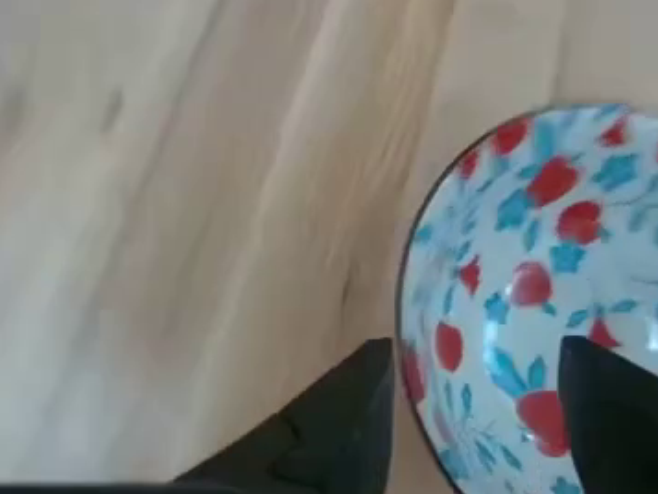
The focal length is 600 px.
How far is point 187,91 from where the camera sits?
7.93 inches

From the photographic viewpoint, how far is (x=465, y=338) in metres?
0.17

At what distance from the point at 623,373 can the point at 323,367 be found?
10.7cm

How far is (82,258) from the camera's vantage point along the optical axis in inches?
7.16

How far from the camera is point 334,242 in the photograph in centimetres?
19.0

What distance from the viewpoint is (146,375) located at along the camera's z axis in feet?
0.57

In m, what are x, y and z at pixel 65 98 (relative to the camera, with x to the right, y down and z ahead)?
(-0.078, -0.045, 0.197)

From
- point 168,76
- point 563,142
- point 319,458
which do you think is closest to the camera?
point 319,458

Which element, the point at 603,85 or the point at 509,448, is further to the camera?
the point at 603,85

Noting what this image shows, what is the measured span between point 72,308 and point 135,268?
1.9cm

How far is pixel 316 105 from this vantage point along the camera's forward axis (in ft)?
0.67

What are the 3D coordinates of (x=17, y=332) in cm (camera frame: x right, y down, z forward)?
(-8.2, 2.3, 17.4)

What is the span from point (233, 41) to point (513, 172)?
10.7 cm

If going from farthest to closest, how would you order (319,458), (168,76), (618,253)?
(168,76)
(618,253)
(319,458)

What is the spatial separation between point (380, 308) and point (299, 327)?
0.03 metres

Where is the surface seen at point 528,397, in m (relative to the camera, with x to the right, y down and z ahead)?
(0.059, 0.045, 0.169)

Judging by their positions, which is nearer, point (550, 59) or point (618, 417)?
point (618, 417)

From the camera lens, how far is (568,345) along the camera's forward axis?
0.321 feet

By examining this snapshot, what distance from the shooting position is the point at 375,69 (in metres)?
0.21

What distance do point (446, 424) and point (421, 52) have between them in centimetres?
13.7

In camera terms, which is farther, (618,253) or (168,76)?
(168,76)

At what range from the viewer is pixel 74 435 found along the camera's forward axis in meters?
0.17

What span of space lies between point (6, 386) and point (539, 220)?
15.4cm
